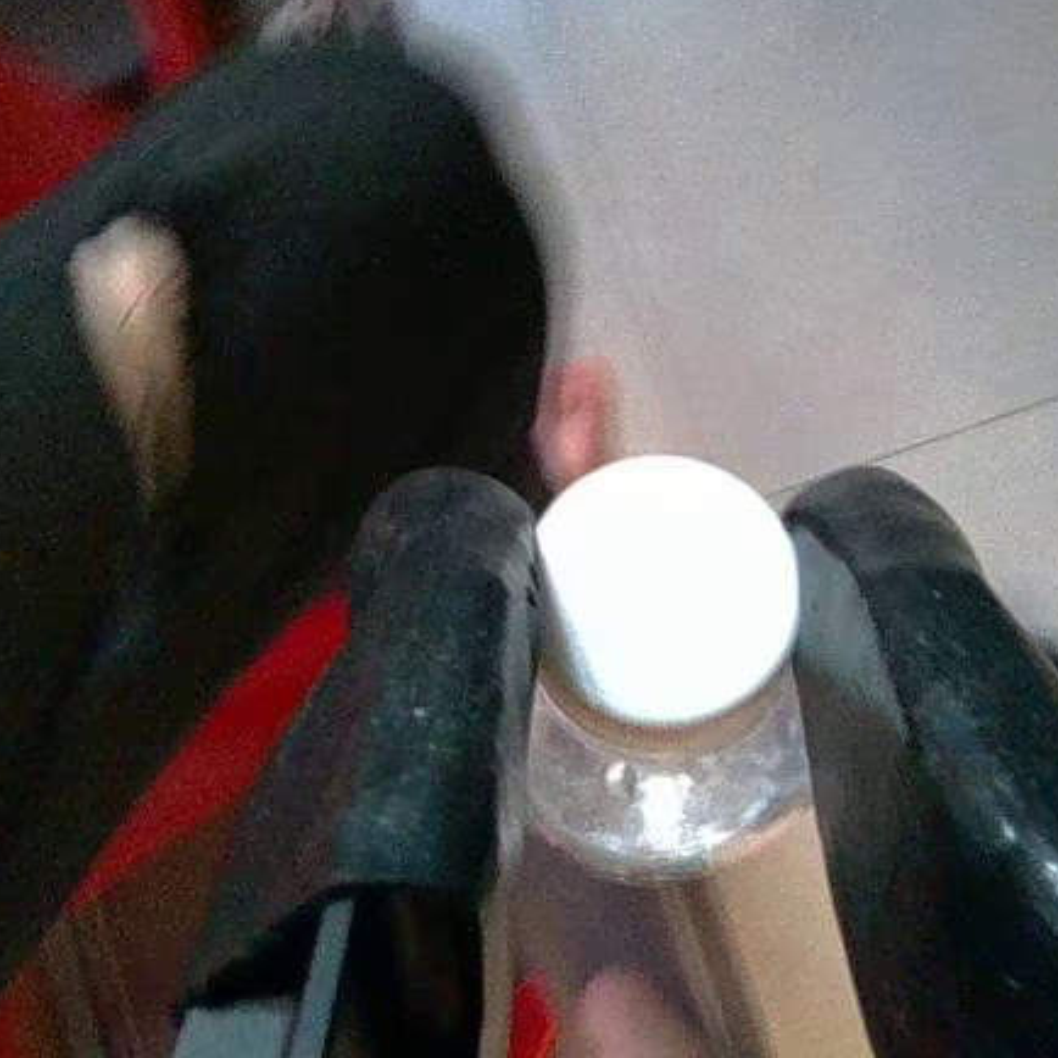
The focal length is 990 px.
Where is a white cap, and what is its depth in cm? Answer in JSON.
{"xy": [669, 564], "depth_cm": 9.4}
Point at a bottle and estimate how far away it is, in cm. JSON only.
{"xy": [659, 783], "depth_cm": 10.6}
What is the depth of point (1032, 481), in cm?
63.2
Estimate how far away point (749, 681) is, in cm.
9.0
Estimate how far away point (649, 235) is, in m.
0.687
